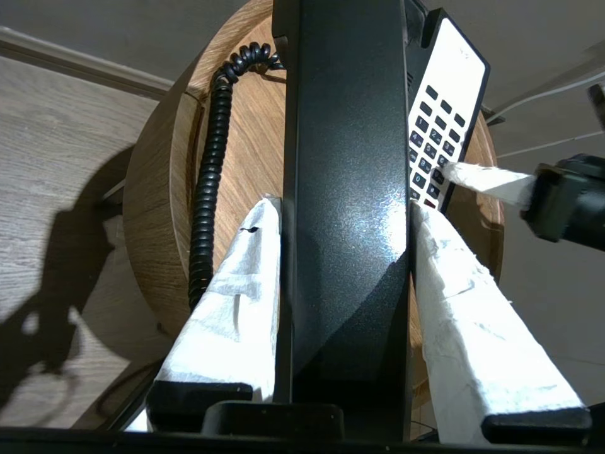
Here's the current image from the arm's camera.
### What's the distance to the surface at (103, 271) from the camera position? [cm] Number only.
76.7

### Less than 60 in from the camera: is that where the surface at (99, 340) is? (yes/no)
Yes

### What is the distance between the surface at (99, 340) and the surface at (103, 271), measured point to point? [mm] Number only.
125

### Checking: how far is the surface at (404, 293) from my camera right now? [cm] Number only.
9.8

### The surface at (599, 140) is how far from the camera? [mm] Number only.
916

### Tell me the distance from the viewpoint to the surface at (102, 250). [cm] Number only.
76.5

